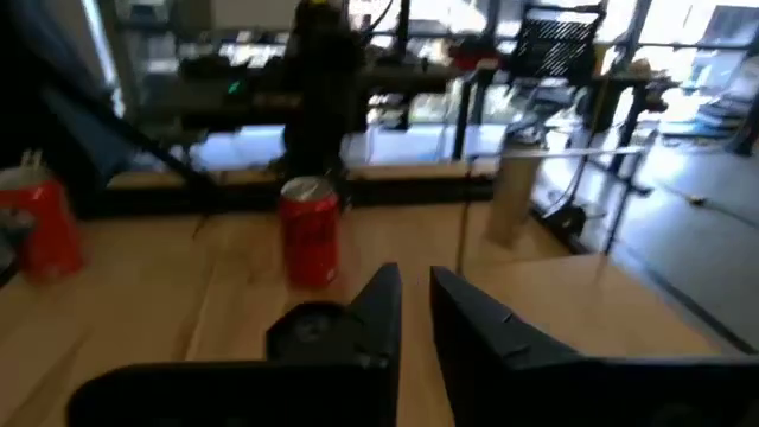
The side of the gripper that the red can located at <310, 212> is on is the left.
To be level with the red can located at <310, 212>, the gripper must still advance two hundred ninety-two millimetres.
